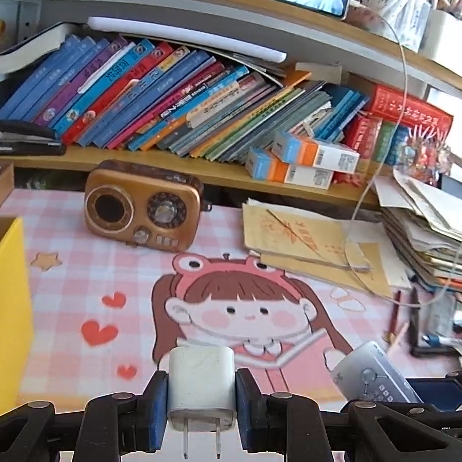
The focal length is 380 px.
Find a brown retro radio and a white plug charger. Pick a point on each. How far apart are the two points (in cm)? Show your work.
Brown retro radio: at (143, 207), depth ≈ 42.4 cm
White plug charger: at (202, 384), depth ≈ 12.3 cm
Offset in the image plane ≈ 14.0 cm
Depth offset = 42.4 - 12.3 = 30.1 cm
Total distance = √(offset in the image plane² + depth offset²) = √(14.0² + 30.1²) = 33.2 cm
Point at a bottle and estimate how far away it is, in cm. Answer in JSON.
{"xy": [376, 379], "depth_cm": 18.3}
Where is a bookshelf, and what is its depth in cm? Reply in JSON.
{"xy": [184, 97], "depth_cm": 56.2}
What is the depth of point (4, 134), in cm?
51.6
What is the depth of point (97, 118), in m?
0.565
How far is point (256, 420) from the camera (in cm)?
9.7
